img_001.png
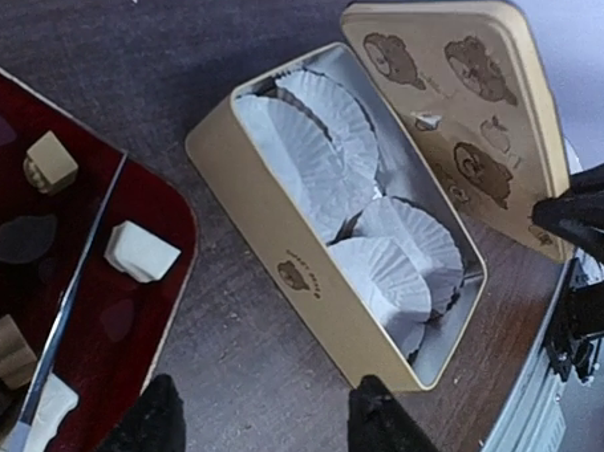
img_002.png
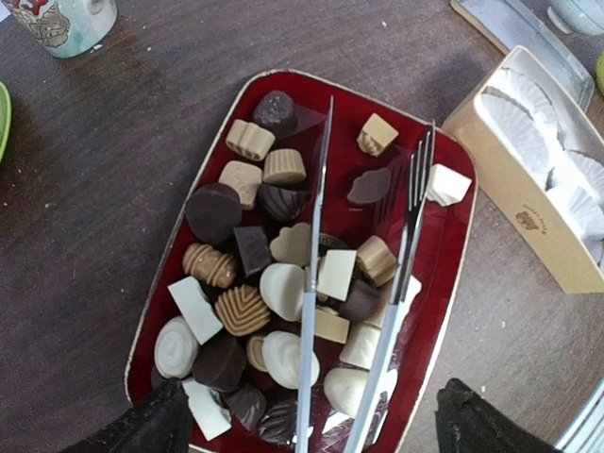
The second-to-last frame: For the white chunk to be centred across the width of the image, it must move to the right.
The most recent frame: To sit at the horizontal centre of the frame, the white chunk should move right.
